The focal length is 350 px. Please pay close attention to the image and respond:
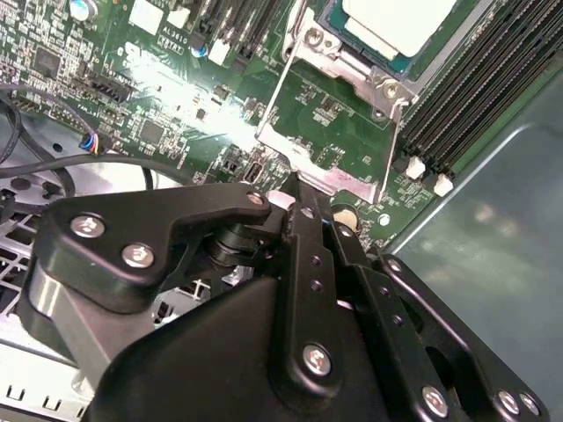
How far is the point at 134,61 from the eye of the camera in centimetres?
17.4

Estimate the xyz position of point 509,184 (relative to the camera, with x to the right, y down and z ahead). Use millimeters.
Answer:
(115, -13, 173)

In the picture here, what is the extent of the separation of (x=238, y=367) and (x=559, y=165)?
0.550ft

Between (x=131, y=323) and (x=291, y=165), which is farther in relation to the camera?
(x=291, y=165)

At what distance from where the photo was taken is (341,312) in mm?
92

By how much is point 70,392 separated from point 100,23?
19.1 centimetres

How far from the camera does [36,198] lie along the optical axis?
0.224 meters

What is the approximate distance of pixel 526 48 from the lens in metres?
0.167

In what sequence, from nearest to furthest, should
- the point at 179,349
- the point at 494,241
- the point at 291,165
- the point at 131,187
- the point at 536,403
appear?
the point at 179,349, the point at 536,403, the point at 494,241, the point at 291,165, the point at 131,187

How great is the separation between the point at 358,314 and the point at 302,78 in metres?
0.128

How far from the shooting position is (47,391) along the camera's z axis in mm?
186

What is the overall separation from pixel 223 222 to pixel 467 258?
0.137m

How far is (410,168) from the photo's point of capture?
18.5 centimetres

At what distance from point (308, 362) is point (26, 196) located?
9.21 inches

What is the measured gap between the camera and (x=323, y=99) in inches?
7.21

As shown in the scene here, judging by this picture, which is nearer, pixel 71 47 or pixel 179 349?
pixel 179 349

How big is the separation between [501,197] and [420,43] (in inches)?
3.37

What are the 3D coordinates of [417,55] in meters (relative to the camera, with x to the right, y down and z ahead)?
(0.066, -0.074, 0.166)

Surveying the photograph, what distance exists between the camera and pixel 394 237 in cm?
23.2

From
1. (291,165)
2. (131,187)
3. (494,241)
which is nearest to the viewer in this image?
(494,241)

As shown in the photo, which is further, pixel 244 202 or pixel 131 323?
pixel 244 202

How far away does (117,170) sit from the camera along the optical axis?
22.1cm

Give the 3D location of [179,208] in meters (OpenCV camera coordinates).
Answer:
(-0.026, 0.000, 0.089)
